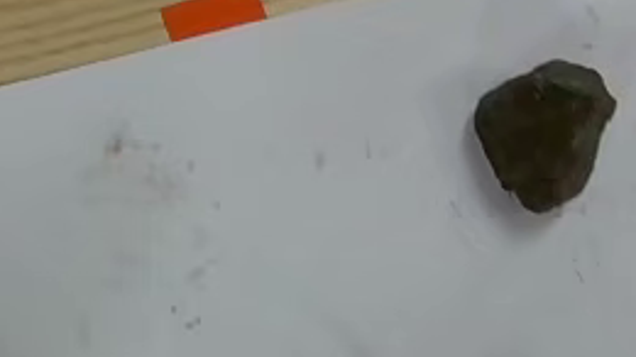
gripper opening for the small dark brown rock at (544, 118): 1.0 in.
